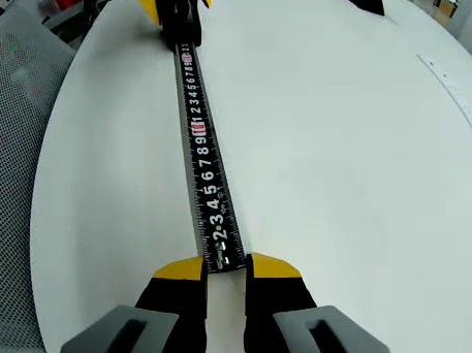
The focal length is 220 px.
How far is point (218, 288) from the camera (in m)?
0.114
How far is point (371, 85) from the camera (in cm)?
19.6
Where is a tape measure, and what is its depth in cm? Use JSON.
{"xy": [223, 254], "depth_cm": 11.4}
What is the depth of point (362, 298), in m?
0.101
